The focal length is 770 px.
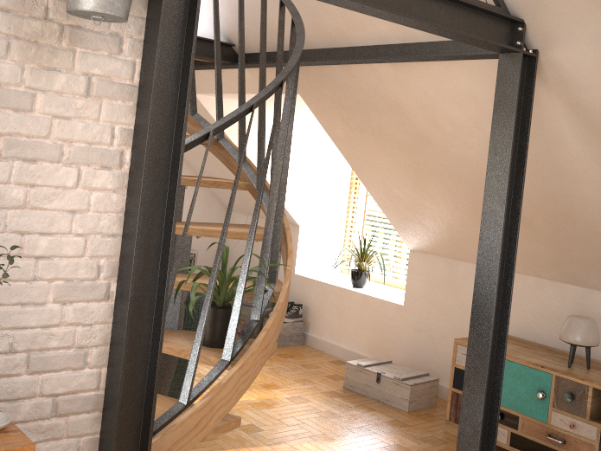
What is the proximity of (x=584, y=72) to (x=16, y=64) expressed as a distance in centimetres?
259

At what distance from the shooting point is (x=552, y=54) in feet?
11.9

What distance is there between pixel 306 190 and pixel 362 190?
1.95ft

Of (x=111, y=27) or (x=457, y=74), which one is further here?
(x=457, y=74)

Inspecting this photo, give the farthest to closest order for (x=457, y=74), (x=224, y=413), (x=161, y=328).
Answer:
(x=457, y=74), (x=224, y=413), (x=161, y=328)

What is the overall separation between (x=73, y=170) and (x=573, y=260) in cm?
362

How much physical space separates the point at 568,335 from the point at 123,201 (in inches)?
127

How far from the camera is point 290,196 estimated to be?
7377 millimetres

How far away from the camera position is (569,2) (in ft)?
10.8

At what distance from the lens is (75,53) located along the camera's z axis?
232 centimetres

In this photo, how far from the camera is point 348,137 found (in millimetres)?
5503

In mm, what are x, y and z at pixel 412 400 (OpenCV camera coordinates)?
(810, 1259, 5664)

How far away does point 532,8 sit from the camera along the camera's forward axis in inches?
136

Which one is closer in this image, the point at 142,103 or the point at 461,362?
the point at 142,103

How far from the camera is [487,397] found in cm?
382

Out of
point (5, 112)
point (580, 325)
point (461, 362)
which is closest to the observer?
point (5, 112)

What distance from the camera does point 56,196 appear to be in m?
2.36

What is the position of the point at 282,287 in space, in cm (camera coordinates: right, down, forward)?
(-8, 28, 351)

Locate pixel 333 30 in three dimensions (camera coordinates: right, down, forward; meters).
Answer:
(0.20, -1.18, 4.56)

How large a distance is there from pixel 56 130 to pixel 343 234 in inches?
224

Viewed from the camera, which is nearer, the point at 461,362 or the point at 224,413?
the point at 224,413

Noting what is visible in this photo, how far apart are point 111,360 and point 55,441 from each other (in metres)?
0.29

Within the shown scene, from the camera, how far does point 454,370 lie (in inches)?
207
